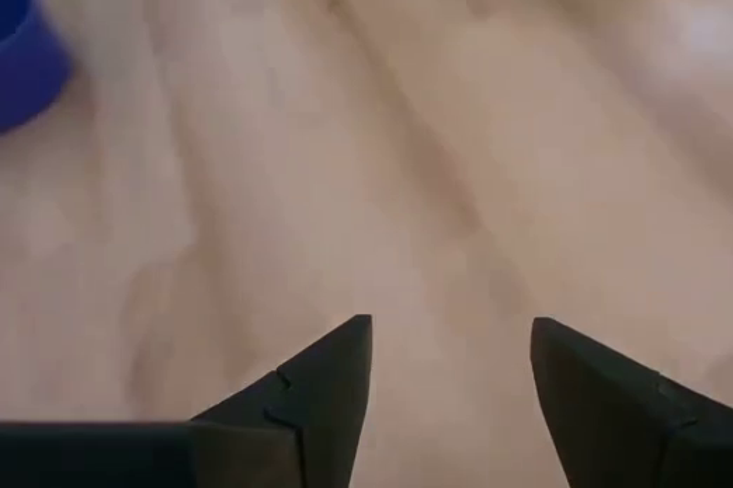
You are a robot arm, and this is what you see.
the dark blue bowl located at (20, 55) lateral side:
left
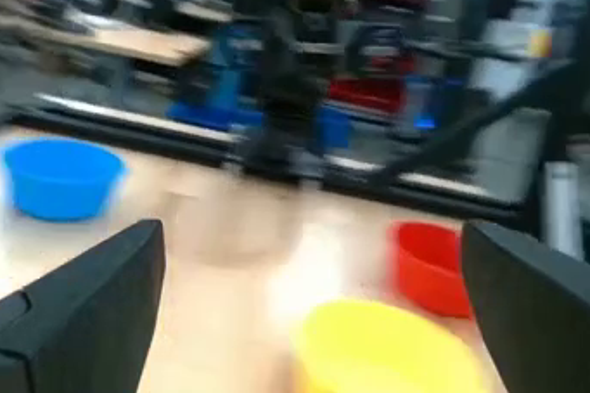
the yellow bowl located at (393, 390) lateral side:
right
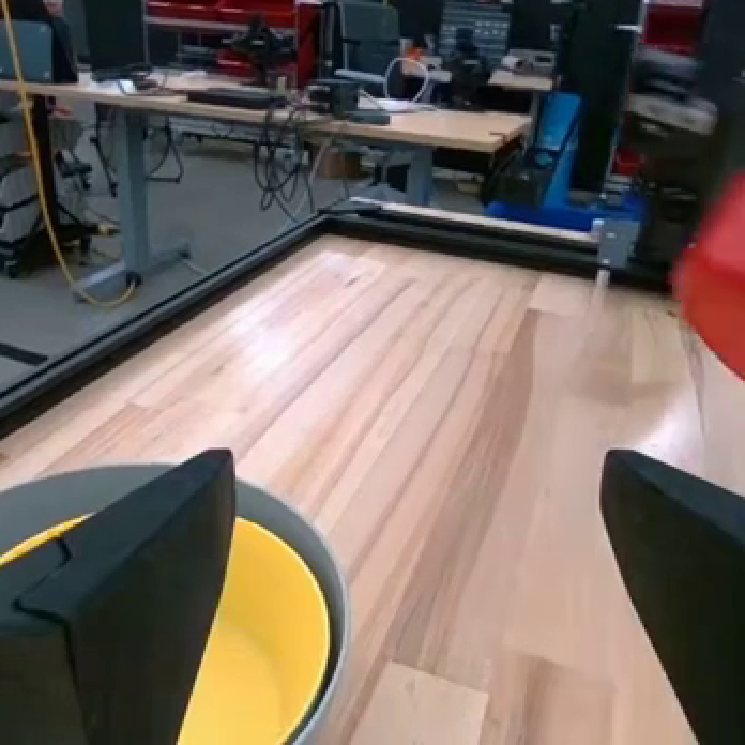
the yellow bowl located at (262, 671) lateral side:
left
